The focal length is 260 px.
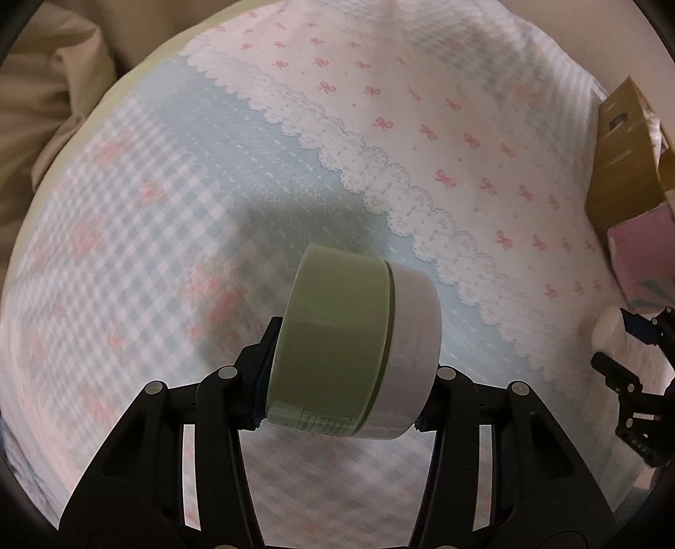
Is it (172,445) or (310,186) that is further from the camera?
(310,186)

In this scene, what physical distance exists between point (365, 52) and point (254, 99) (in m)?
0.111

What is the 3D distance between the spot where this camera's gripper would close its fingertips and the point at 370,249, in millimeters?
48

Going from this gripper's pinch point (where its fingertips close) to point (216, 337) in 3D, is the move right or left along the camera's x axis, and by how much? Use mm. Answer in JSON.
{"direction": "left", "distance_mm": 67}

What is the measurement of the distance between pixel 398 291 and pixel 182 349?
12.8 centimetres

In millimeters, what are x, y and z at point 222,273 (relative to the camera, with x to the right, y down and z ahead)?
(-65, 6, 137)

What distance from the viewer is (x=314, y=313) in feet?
0.202

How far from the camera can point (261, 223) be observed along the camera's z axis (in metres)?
0.143

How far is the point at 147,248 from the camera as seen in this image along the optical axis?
0.138m

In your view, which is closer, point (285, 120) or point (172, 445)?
point (172, 445)

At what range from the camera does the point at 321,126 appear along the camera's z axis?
0.158m

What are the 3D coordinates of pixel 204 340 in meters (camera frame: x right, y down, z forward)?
(-0.075, 0.044, 0.128)

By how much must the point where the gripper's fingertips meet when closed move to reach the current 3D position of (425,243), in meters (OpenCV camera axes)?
(0.051, -0.046, 0.013)

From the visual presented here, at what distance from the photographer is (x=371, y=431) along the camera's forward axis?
0.064 m

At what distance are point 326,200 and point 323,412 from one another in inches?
4.54

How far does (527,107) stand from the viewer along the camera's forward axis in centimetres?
17.1

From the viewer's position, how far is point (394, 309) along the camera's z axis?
6.6cm

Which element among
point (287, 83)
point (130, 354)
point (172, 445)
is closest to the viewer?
point (172, 445)

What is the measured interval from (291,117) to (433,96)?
11.4 centimetres

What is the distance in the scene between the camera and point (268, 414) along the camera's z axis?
63mm

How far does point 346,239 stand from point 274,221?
0.042 metres

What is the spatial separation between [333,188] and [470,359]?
13.0 centimetres

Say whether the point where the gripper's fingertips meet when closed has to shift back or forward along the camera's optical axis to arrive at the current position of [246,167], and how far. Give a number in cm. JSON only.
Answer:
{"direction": "forward", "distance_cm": 2.0}

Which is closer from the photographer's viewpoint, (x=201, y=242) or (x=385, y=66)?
(x=201, y=242)

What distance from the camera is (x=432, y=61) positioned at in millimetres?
177

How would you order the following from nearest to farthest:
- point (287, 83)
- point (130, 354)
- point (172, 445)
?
1. point (172, 445)
2. point (130, 354)
3. point (287, 83)

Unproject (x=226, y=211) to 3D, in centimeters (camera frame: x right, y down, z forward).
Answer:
(-6.7, -3.1, 14.4)
